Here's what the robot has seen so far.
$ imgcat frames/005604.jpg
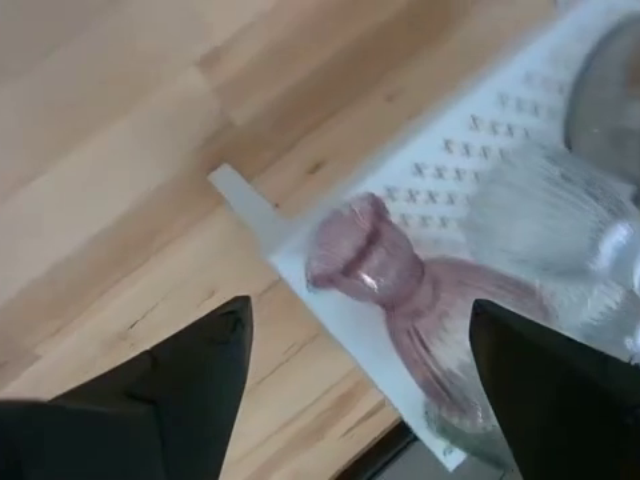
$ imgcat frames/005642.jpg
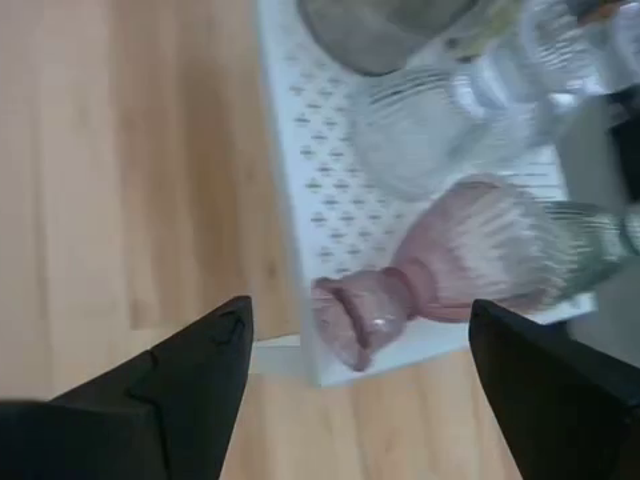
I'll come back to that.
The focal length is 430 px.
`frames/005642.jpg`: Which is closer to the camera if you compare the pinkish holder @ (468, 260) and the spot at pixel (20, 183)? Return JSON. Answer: {"value": "pinkish holder @ (468, 260)"}
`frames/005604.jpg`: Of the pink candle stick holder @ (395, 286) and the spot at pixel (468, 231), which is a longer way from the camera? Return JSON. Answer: {"value": "spot at pixel (468, 231)"}
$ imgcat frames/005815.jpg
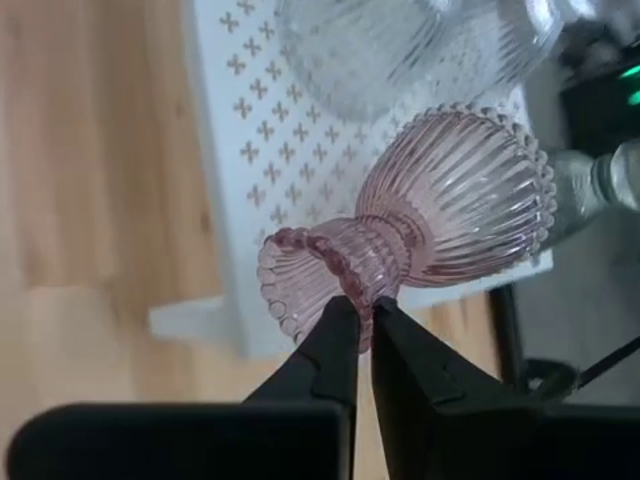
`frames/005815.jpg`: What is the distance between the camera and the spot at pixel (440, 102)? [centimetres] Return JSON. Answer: {"value_cm": 22.8}
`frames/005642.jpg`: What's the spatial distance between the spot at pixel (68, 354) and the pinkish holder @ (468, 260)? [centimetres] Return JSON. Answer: {"value_cm": 22.9}
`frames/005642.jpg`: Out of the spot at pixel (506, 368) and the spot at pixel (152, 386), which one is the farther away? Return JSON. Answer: {"value": "spot at pixel (506, 368)"}
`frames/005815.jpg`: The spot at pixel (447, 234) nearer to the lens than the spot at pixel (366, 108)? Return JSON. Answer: {"value": true}
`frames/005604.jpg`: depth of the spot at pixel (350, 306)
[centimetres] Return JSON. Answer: {"value_cm": 19.2}
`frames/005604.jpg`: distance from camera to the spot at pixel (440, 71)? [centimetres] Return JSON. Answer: {"value_cm": 32.4}
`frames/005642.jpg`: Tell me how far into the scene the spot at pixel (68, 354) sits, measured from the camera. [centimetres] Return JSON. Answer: {"value_cm": 25.1}
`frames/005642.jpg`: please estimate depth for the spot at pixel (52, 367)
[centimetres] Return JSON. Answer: {"value_cm": 24.6}
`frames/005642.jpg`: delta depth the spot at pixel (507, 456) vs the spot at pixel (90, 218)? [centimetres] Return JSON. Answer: {"value_cm": 12.9}
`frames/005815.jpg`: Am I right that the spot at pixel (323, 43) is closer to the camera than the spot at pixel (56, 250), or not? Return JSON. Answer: {"value": true}
